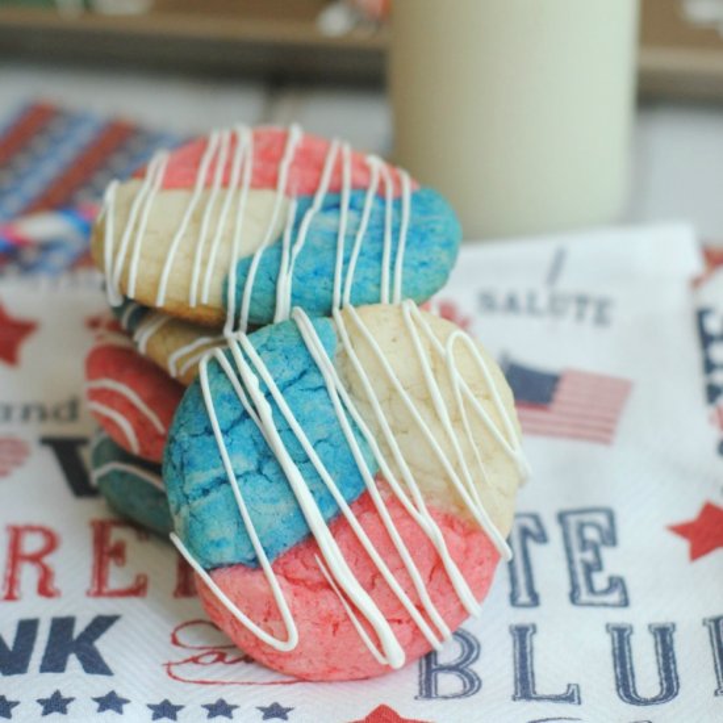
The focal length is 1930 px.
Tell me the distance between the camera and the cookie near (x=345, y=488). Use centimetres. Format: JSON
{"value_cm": 35.7}
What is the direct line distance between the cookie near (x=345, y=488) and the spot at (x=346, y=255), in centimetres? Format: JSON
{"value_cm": 4.9}
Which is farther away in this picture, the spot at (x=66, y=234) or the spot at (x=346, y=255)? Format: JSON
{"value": "spot at (x=66, y=234)"}
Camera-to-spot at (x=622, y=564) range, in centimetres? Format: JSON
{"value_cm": 39.2}
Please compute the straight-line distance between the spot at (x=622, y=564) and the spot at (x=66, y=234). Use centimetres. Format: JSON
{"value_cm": 19.7}
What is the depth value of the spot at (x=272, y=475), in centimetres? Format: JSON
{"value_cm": 35.6}
